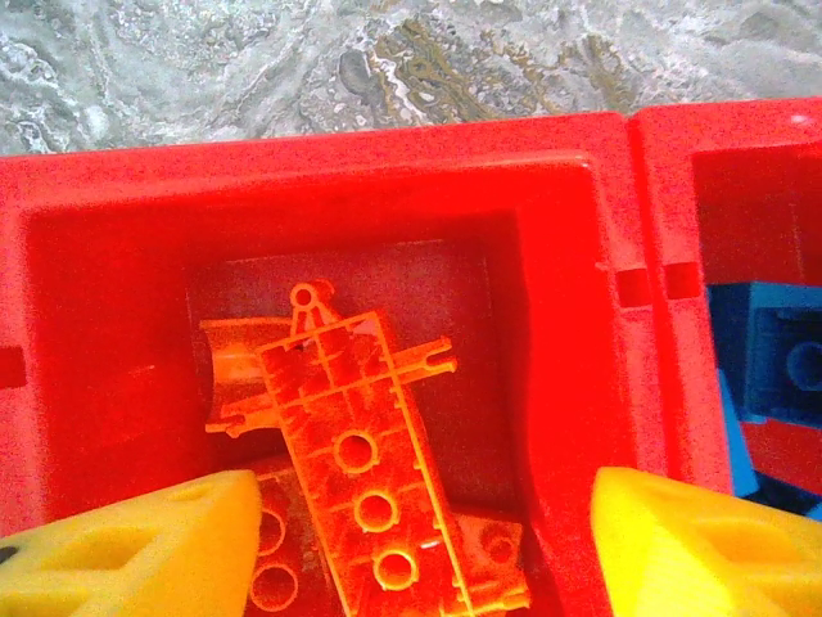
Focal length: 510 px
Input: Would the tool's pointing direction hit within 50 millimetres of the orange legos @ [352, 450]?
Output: yes
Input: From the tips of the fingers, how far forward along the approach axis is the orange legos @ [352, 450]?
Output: about 27 millimetres
